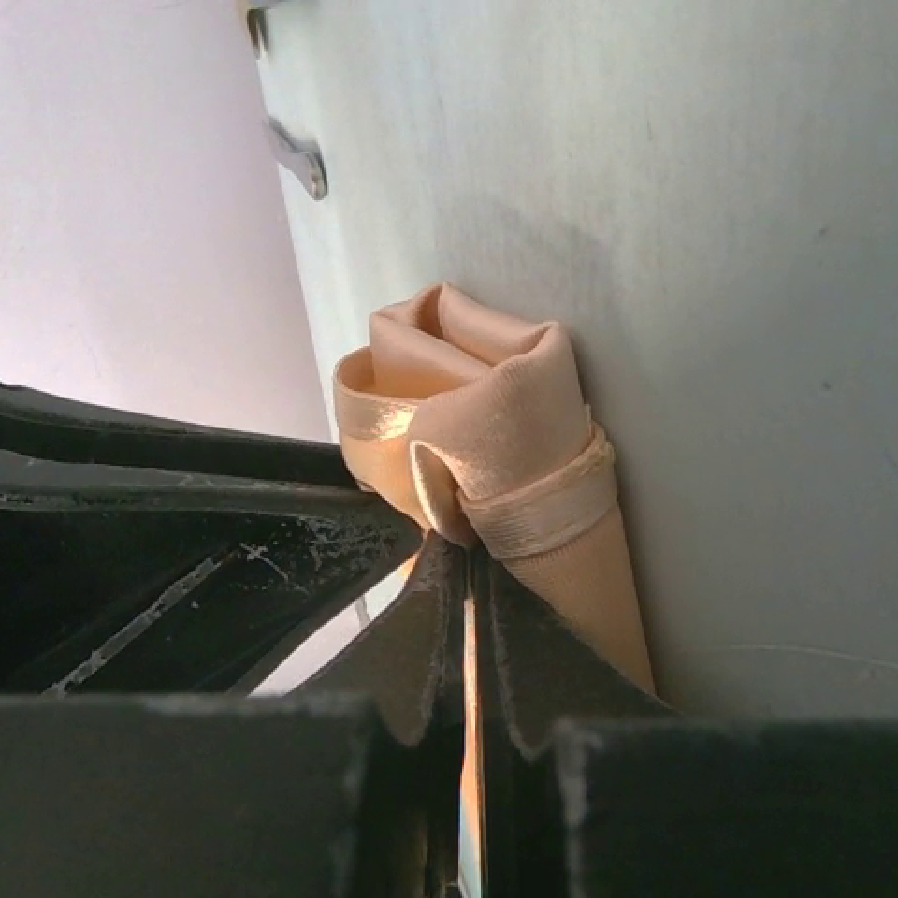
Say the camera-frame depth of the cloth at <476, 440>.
Roughly 0.103 metres.

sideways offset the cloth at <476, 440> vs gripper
0.001 metres right.

